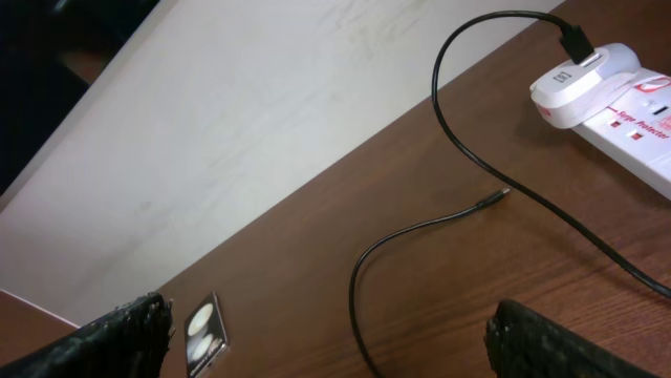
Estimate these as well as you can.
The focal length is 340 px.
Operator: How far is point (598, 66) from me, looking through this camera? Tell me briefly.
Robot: Point (598, 66) appears at a camera distance of 26.6 cm.
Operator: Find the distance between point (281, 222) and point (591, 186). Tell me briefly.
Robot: The distance separating point (281, 222) and point (591, 186) is roughly 47.2 cm.
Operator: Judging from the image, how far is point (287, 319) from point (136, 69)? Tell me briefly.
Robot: The distance from point (287, 319) to point (136, 69) is 47.6 cm.
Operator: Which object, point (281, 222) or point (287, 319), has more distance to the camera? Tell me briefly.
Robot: Of point (281, 222) and point (287, 319), the more remote from the camera is point (281, 222).
